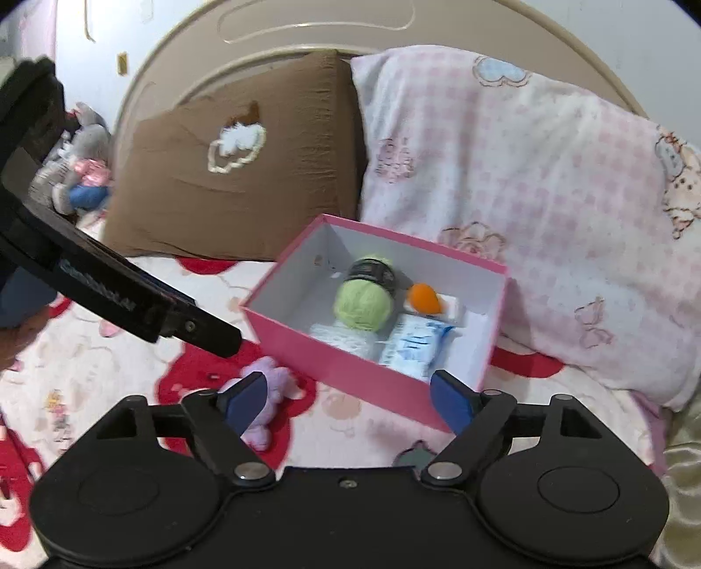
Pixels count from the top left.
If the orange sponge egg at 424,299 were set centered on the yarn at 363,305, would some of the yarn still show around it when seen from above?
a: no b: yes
b: yes
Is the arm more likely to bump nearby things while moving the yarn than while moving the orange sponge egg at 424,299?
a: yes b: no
a: yes
